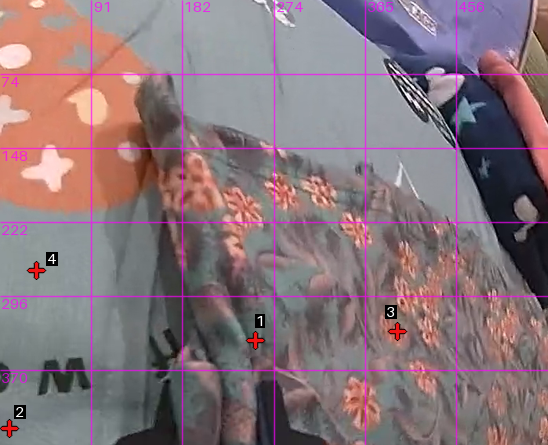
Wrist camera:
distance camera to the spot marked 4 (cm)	11.9
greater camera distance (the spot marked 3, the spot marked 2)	spot marked 3
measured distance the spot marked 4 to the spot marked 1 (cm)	6.2
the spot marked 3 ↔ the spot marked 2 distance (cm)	15.5
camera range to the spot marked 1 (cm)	12.5
